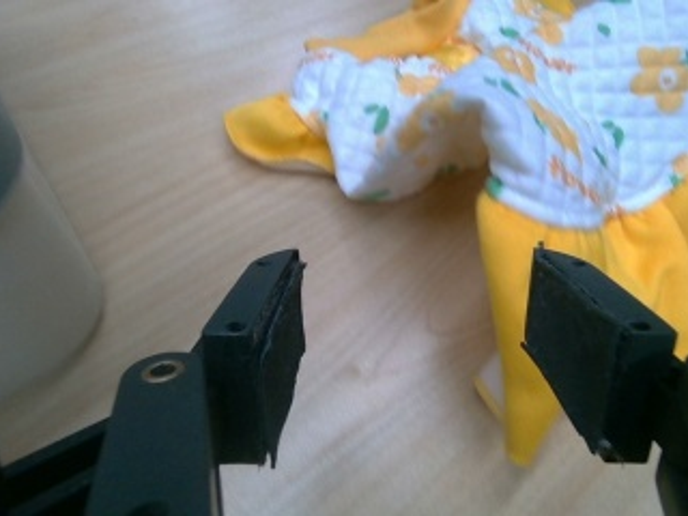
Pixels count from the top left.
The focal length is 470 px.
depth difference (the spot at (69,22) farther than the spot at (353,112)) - 94 mm
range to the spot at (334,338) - 182 mm
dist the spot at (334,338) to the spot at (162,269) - 79 mm
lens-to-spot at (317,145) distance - 231 mm
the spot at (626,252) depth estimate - 187 mm
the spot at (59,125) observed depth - 252 mm
